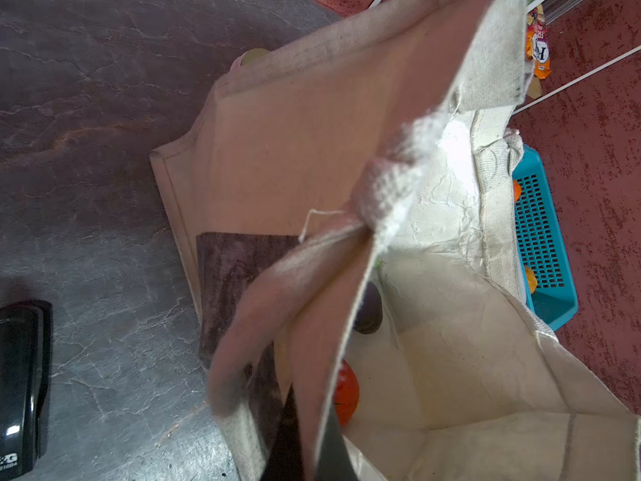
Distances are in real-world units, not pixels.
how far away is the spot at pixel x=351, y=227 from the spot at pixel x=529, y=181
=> around 796 mm
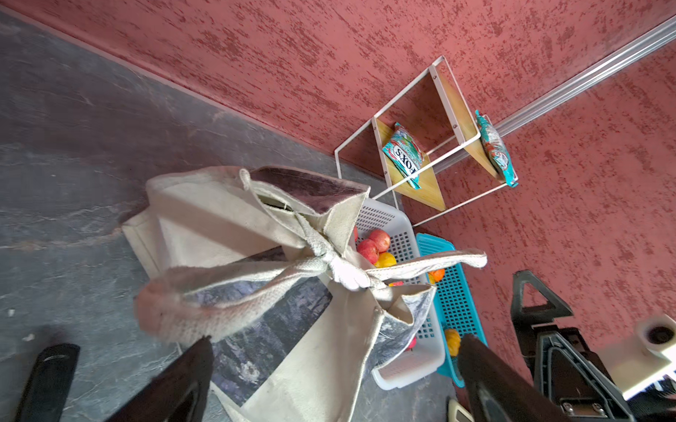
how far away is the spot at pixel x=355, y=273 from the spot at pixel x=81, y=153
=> around 396 mm
